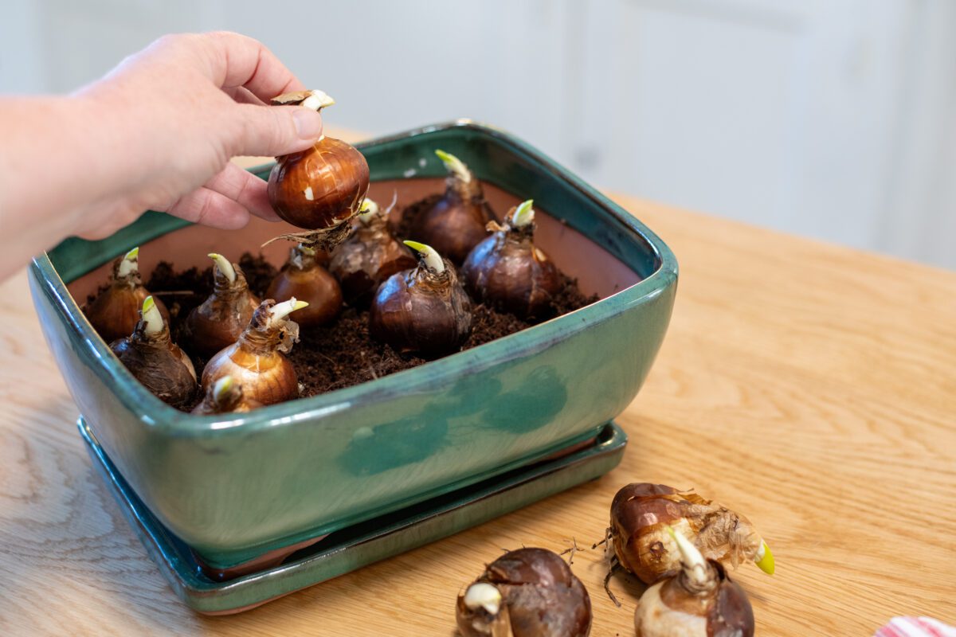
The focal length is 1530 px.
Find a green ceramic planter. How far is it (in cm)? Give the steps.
Location: (389, 412)
Endpoints: (102, 441), (675, 283)
Apparent size = √((675 - 102)² + (441 - 283)²) = 594 px
True size ≈ 24.7 cm
Depth = focal length × true size / apparent size = 1530 × 24.7 / 594 = 63.6 cm
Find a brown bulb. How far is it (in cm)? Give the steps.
Location: (683, 517)
Endpoints: (611, 521), (768, 547)
Apparent size = √((768 - 611)² + (547 - 521)²) = 159 px
True size ≈ 6.8 cm
Depth = focal length × true size / apparent size = 1530 × 6.8 / 159 = 65.4 cm
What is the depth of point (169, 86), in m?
0.618
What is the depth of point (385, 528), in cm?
67.3
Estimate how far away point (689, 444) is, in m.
0.770
